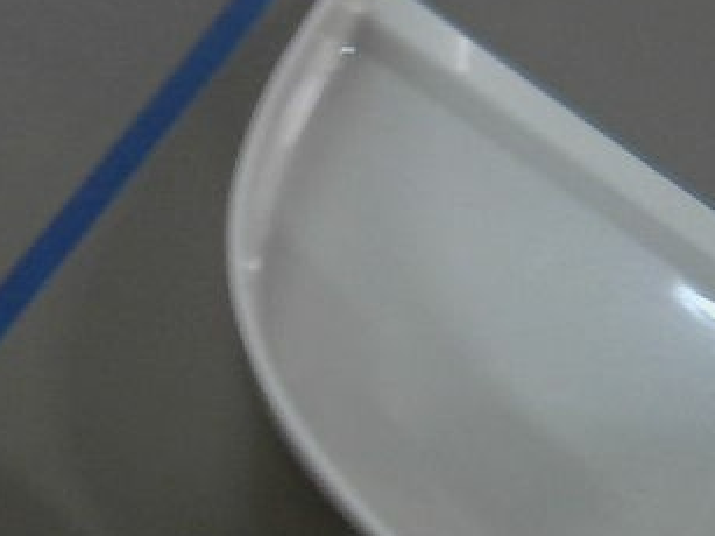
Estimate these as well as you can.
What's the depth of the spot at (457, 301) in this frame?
From the lens, the spot at (457, 301) is about 33 cm away.

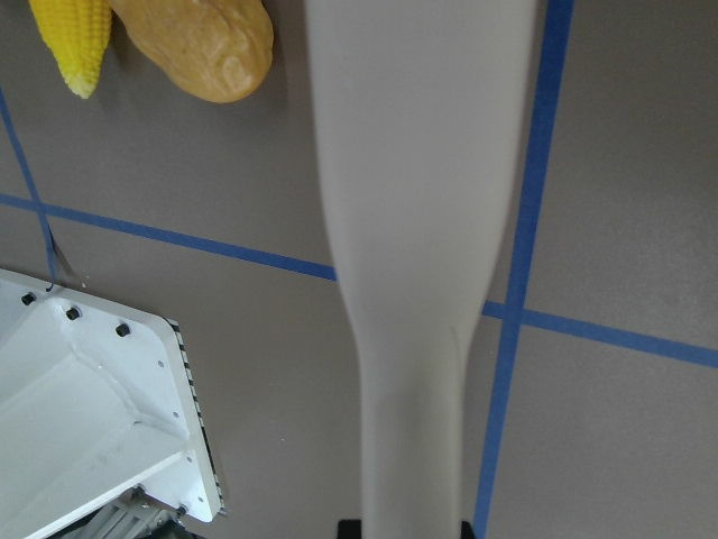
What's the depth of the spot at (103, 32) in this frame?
From the lens, the spot at (103, 32) is about 30 cm away.

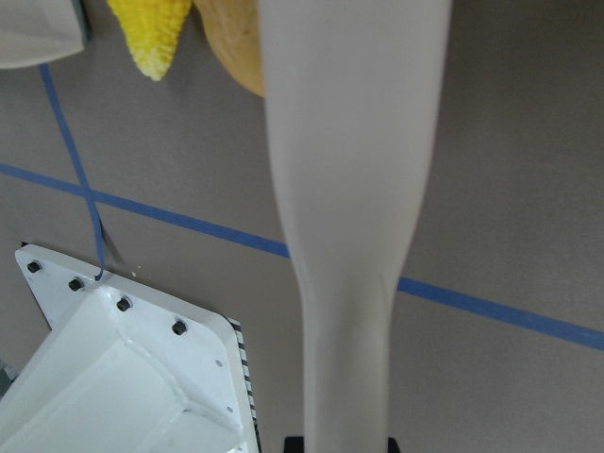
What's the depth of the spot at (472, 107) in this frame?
From the lens, the spot at (472, 107) is about 17 cm away.

